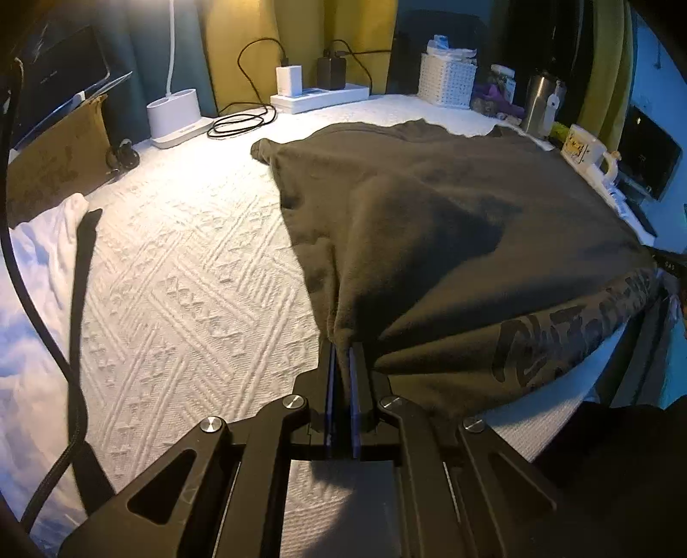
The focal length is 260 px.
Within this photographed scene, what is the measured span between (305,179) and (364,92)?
36.4cm

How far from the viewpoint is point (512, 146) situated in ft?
0.977

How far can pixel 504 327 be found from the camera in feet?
0.413

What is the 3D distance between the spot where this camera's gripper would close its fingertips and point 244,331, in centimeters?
5.6

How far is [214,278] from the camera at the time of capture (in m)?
0.158

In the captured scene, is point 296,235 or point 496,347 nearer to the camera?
point 496,347

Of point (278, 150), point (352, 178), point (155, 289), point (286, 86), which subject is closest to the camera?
point (155, 289)

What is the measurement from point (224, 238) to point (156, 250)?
0.202 ft

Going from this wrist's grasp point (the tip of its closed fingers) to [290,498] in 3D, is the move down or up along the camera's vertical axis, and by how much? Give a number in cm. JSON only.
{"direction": "down", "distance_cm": 6.1}

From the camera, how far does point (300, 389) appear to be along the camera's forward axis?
0.089 metres

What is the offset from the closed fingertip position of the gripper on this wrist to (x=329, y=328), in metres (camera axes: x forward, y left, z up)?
(0.002, 0.007, 0.013)

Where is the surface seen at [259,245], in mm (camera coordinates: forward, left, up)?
(177, 58, 28)

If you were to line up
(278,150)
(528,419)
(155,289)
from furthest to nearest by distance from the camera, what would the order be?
(278,150)
(155,289)
(528,419)

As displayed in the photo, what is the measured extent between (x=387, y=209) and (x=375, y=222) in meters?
0.014

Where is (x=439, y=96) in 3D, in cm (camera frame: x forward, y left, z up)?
(42.0, -20.0, 39.4)

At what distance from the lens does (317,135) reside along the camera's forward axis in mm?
259

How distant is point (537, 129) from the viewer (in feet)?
1.237

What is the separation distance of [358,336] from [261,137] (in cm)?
30.3

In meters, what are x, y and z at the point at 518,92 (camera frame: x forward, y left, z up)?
(0.433, -0.456, 0.502)

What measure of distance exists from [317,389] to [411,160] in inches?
8.58

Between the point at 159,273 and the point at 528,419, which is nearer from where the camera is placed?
the point at 528,419

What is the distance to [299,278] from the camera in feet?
0.531

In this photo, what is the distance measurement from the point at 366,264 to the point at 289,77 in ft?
1.293

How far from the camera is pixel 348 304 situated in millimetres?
129

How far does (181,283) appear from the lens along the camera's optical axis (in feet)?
0.503

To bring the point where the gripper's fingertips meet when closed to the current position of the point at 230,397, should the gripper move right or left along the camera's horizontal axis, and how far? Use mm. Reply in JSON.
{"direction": "left", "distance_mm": 56}
